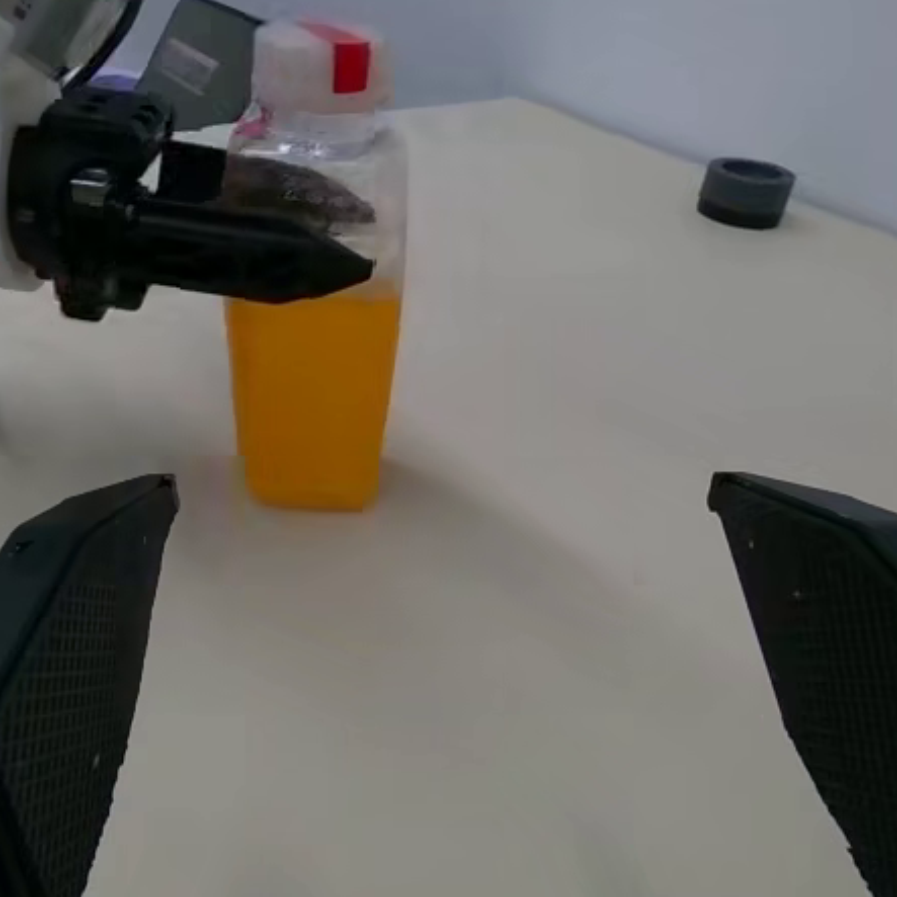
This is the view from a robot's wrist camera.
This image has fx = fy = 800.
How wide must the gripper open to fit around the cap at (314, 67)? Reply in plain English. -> The physical width of the cap at (314, 67) comes out to 2.7cm.
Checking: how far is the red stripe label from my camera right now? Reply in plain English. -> The z-distance from the camera to the red stripe label is 23.8cm.
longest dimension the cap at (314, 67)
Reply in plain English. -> In real life, the cap at (314, 67) is about 4.2cm long.
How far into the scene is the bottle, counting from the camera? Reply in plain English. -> From the lens, the bottle is about 24.6cm away.
